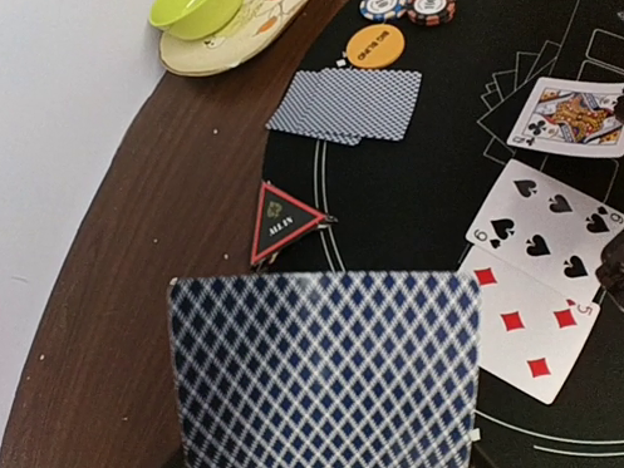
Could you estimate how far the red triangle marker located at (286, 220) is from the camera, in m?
Around 0.288 metres
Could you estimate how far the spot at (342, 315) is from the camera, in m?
Around 0.071 metres
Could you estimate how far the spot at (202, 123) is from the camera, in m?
Around 0.381 metres
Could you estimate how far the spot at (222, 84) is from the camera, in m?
Around 0.389 metres
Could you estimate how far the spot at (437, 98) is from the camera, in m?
Around 0.281 metres
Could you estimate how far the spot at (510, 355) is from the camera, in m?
Around 0.208 metres
